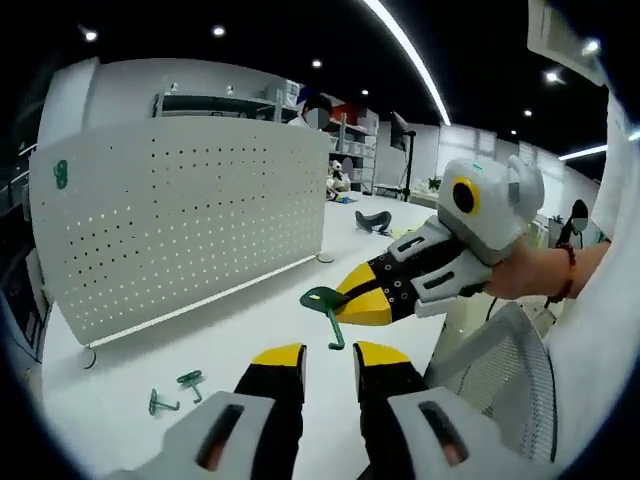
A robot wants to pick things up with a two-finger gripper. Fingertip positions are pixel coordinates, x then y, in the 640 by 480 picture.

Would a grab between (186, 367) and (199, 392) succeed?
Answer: Yes

